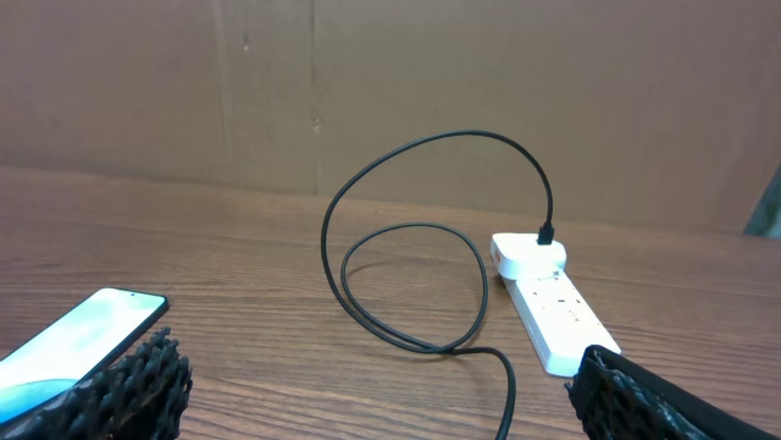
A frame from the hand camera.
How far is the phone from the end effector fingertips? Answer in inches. 13.6
